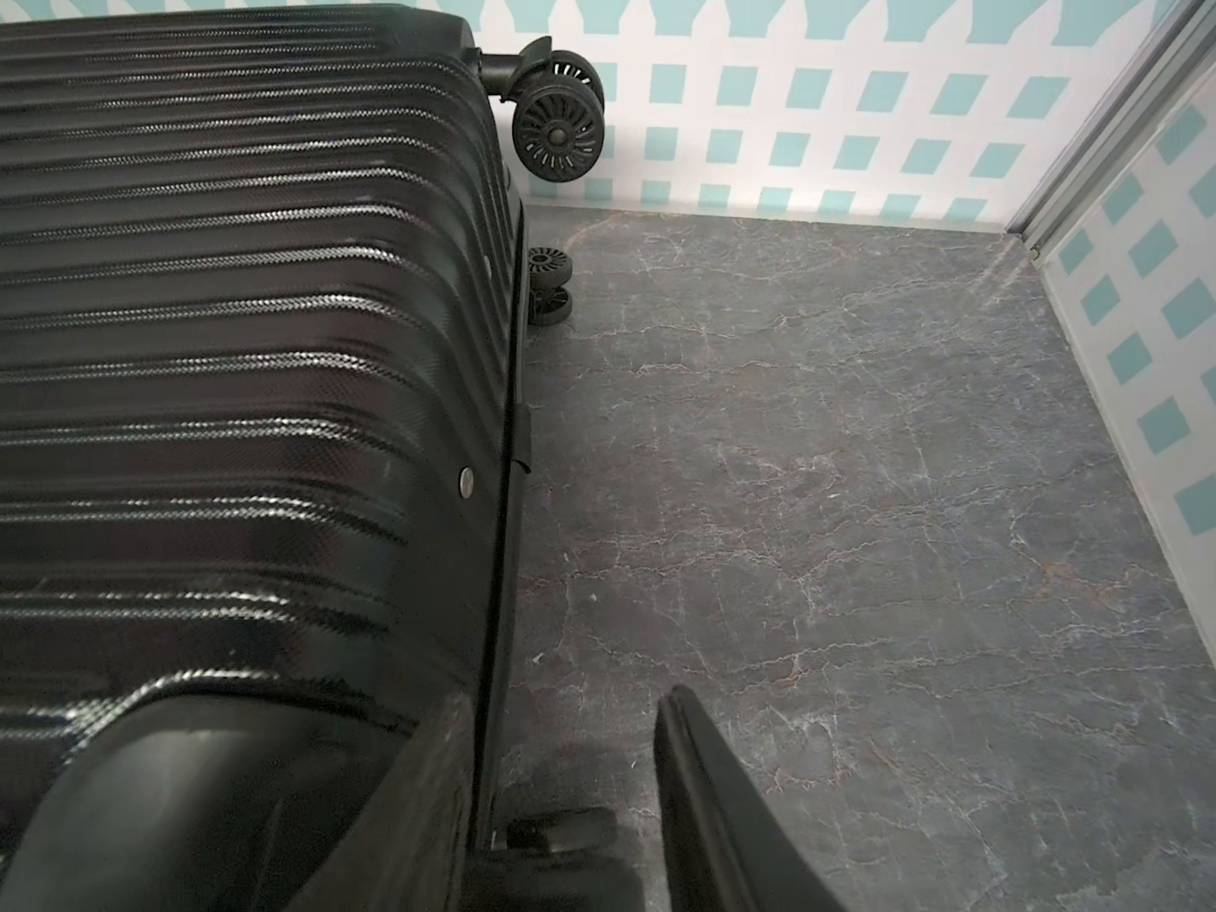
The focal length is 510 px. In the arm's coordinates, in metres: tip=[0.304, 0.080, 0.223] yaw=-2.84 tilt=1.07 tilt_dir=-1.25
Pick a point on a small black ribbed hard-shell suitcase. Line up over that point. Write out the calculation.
Small black ribbed hard-shell suitcase: pixel (188, 432)
Spot straight below the gripper: (582, 794)
Error right in the picture ≈ -0.086 m
Error up in the picture ≈ 0.055 m
Picture right, in the arm's axes = (cos(yaw), sin(yaw)) = (cos(-2.84), sin(-2.84)) = (-0.955, -0.297)
Picture up, in the arm's axes = (-sin(yaw), cos(yaw)) = (0.297, -0.955)
Move = error right × picture right + error up × picture up = -0.086 × (-0.955, -0.297) + 0.055 × (0.297, -0.955) = (0.098, -0.027) m
New position = tip + move = (0.304, 0.080) + (0.098, -0.027) = (0.402, 0.053) m
Length of the move = √(0.098² + (-0.027)²) = 0.102 m
Lined up before the move (within 0.02 m)? 0.102 ≥ 0.02, so no
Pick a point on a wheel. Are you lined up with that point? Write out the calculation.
Wheel: pixel (548, 261)
Spot straight below the gripper: (582, 794)
Error right in the picture ≈ -0.026 m
Error up in the picture ≈ 0.371 m
Picture right, in the arm's axes = (cos(yaw), sin(yaw)) = (cos(-2.84), sin(-2.84)) = (-0.955, -0.297)
Picture up, in the arm's axes = (-sin(yaw), cos(yaw)) = (0.297, -0.955)
Move = error right × picture right + error up × picture up = -0.026 × (-0.955, -0.297) + 0.371 × (0.297, -0.955) = (0.135, -0.347) m
New position = tip + move = (0.304, 0.080) + (0.135, -0.347) = (0.439, -0.267) m
Length of the move = √(0.135² + (-0.347)²) = 0.372 m
Lined up (within 0.02 m)? 0.372 ≥ 0.02, so no
